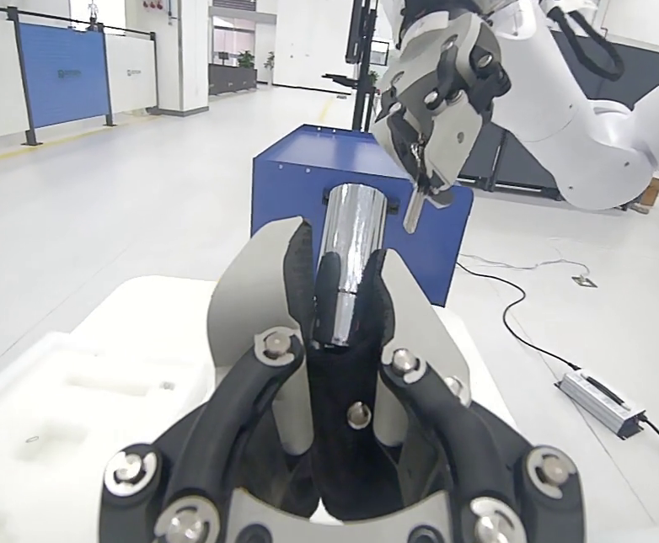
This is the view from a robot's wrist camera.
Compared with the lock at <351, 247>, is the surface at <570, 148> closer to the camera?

no

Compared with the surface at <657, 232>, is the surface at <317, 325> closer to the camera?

yes

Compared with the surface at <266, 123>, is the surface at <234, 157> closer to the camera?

yes

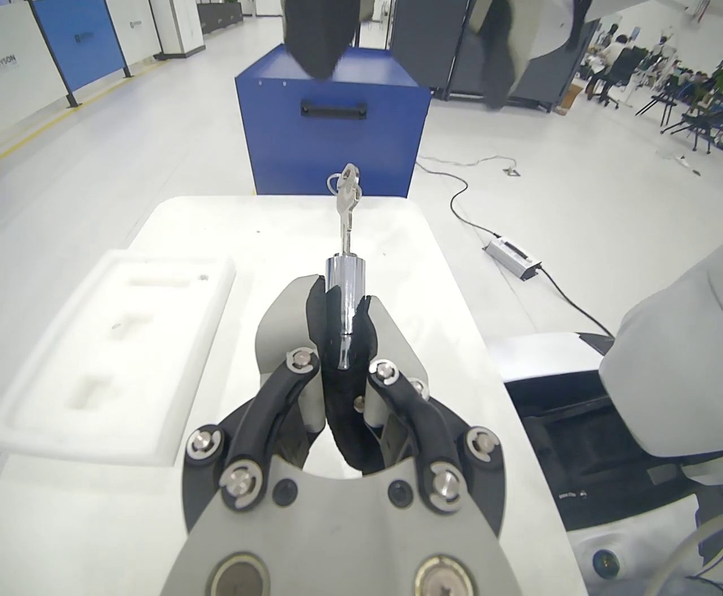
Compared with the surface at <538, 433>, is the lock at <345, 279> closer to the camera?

yes

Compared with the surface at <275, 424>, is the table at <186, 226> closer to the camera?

no

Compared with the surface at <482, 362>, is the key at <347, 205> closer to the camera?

yes

